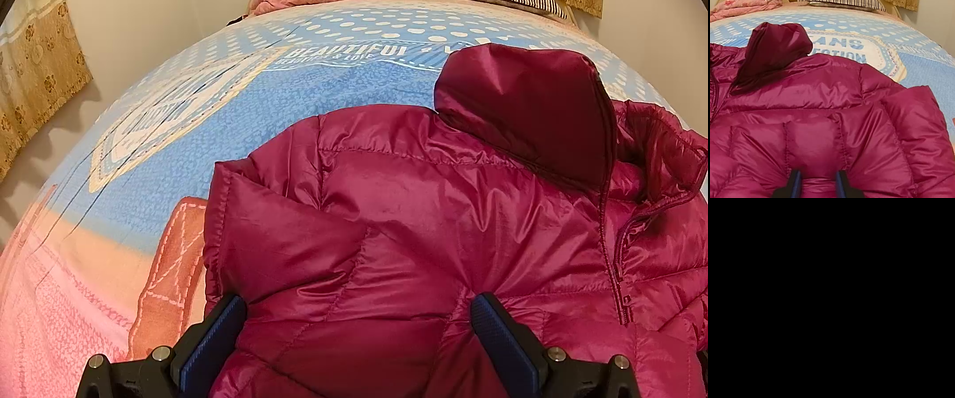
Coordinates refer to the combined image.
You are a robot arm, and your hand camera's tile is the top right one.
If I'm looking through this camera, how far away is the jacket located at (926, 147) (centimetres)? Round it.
roughly 10 centimeters
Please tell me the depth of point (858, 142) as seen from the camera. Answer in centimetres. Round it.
roughly 12 centimeters
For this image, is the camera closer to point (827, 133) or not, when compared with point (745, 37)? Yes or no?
yes
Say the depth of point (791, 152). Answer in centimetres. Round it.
roughly 11 centimeters
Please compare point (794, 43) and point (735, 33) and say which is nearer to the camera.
point (794, 43)
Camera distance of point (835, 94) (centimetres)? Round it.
roughly 16 centimeters
